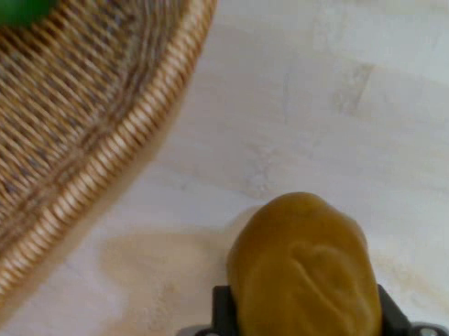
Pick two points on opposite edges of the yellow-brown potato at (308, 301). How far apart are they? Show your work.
Real size ≈ 4.1 cm
Edge pixels: (237, 318), (376, 286)
Size in pixels = √((376 - 237)² + (318 - 286)²) = 143 px
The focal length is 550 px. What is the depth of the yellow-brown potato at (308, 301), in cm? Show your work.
Distance from the camera = focal length · real size / size in pixels = 550 · 4.1 / 143 = 15.8 cm
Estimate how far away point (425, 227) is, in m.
0.241
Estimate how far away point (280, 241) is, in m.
0.169
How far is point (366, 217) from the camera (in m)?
0.245
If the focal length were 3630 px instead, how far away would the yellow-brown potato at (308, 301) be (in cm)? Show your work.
Distance from the camera = focal length · real size / size in pixels = 3630 · 4.1 / 143 = 104.1 cm
